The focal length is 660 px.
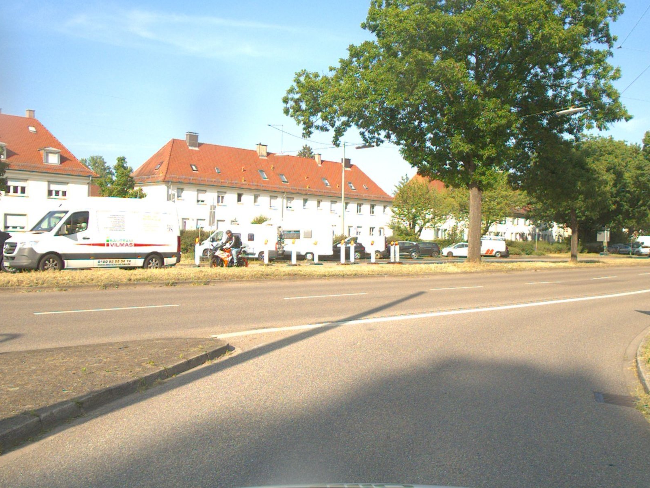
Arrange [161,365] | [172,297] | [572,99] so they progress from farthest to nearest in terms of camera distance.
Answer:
1. [572,99]
2. [172,297]
3. [161,365]

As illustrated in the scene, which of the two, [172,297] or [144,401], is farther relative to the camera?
[172,297]

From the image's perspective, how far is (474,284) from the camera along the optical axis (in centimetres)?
2325

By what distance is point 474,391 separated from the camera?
6.99 metres

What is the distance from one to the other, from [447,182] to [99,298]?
19091 mm

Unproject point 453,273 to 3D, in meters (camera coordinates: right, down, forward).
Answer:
(5.34, 1.16, 27.34)

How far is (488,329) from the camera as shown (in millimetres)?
12024

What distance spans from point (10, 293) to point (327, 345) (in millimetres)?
9029

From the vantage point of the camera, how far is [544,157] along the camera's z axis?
3849 centimetres

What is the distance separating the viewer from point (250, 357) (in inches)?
332

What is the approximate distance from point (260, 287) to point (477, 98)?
51.7ft

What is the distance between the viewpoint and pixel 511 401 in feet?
21.7

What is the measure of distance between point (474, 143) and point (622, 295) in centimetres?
1114

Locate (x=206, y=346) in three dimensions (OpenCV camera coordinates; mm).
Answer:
(-1549, 1269, 8565)

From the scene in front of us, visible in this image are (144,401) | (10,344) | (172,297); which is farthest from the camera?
(172,297)

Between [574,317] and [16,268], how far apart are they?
16.3 meters

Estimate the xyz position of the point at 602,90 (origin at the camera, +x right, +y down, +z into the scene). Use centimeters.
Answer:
(1225, -647, 2887)

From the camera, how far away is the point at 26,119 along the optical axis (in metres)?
60.1

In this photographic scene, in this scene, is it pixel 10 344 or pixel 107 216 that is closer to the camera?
pixel 10 344

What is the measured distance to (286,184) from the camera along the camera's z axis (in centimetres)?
7696

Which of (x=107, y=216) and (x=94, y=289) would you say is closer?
(x=94, y=289)

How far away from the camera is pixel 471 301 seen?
1714cm

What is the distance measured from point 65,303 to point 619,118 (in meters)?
27.6
